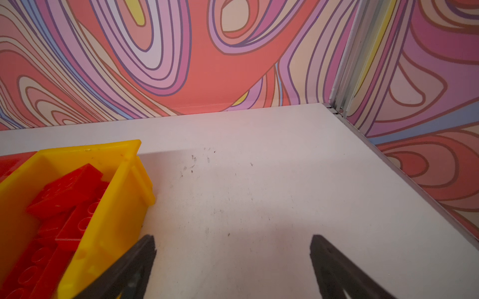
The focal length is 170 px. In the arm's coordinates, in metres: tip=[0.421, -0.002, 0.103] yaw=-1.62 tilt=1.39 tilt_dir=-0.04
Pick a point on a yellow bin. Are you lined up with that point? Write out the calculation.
Yellow bin: at (112, 233)
Going straight down, the gripper lands at: (235, 297)
Offset right in the image ~ -0.100 m
Offset up in the image ~ 0.028 m
Image right, in the arm's axes = (cos(yaw), sin(yaw)) = (cos(-1.62), sin(-1.62)) = (-0.049, -0.999)
Image up, in the arm's axes = (-sin(yaw), cos(yaw)) = (0.999, -0.049)
Move = offset right * image right + offset up * image up = -0.100 * (-0.049, -0.999) + 0.028 * (0.999, -0.049) = (0.033, 0.099) m
Target = tip + move = (0.421, -0.002) + (0.033, 0.099) = (0.454, 0.097) m
Distance to move = sqrt(0.033**2 + 0.099**2) = 0.104 m
Lined up (within 0.02 m)? 0.104 >= 0.02, so no
